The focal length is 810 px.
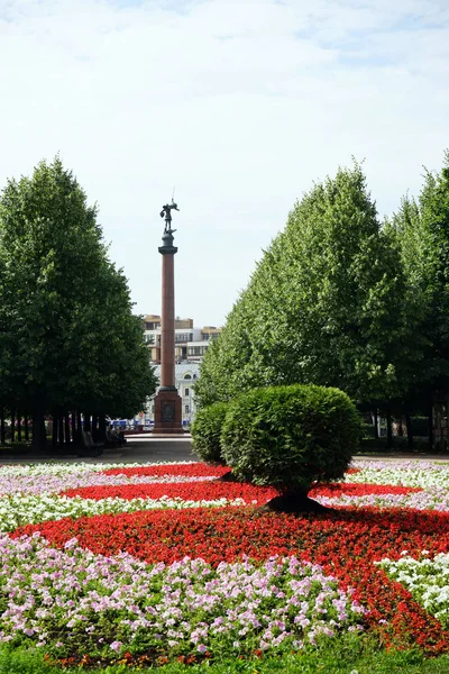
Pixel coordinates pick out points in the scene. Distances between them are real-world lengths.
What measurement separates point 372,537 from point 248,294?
42.6 metres

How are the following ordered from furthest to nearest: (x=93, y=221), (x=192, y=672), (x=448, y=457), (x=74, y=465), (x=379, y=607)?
1. (x=93, y=221)
2. (x=448, y=457)
3. (x=74, y=465)
4. (x=379, y=607)
5. (x=192, y=672)

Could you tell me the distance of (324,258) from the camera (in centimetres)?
3844

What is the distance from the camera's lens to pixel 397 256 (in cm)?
3825

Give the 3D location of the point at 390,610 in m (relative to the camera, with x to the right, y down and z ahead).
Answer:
(1.63, 2.68, 7.96)

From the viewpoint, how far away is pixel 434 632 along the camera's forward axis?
7.43 m

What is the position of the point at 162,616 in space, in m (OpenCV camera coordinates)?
(-0.60, 2.69, 7.81)

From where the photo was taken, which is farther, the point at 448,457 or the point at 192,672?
the point at 448,457

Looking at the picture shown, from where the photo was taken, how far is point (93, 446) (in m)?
39.9

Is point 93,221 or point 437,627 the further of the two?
point 93,221

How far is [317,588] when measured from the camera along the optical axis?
8586 millimetres

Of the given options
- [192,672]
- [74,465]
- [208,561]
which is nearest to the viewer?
[192,672]

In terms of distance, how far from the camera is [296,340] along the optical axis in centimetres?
3750

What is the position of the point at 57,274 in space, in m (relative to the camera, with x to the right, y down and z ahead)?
(-7.74, -2.89, 37.62)

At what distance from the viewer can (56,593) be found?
8750mm

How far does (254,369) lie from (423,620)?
32010 millimetres

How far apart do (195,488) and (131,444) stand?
36.2 meters

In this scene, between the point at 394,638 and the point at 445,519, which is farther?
the point at 445,519

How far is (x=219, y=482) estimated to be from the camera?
1917cm

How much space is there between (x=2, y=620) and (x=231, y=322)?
49.2 metres

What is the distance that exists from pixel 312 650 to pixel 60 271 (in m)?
33.2

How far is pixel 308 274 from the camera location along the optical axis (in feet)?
128

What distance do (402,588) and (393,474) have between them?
13959 millimetres
